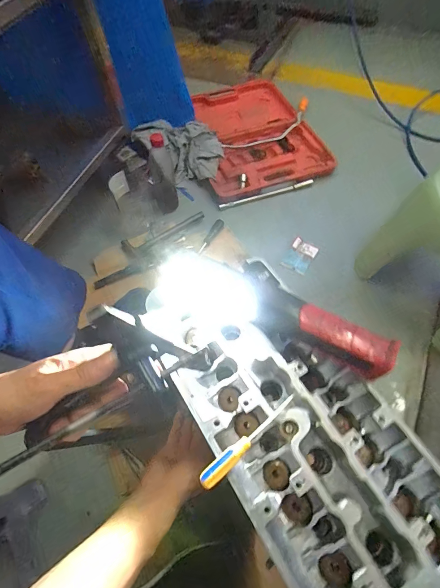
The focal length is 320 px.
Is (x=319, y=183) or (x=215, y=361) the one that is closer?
(x=215, y=361)

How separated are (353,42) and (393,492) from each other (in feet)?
6.469

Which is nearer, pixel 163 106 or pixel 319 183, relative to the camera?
pixel 319 183

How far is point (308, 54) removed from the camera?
162.7 cm

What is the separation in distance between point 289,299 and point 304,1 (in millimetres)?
1691

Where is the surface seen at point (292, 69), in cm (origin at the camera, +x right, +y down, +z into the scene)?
(29.8, -91.7, 132.2)

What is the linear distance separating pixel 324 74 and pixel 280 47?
47.7 cm

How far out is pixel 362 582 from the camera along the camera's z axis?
0.961ft

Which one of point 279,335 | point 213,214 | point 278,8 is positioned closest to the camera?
point 279,335

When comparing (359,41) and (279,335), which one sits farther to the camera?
(359,41)

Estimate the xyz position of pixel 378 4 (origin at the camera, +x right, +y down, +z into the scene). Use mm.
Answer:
(730, -1327, 1482)

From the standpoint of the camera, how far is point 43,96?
750mm

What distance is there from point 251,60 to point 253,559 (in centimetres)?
181.6

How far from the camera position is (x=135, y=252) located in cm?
93.4

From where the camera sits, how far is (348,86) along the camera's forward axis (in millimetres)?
1244

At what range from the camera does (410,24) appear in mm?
1525

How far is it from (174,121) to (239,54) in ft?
2.008

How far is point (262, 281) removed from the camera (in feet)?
1.502

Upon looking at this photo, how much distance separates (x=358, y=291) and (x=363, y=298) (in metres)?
0.022

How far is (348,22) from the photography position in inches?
60.44

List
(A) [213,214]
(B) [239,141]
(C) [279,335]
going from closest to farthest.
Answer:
(C) [279,335] < (A) [213,214] < (B) [239,141]

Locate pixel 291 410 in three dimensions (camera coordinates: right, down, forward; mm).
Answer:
(80, 129, 358)

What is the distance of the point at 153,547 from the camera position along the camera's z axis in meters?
0.342
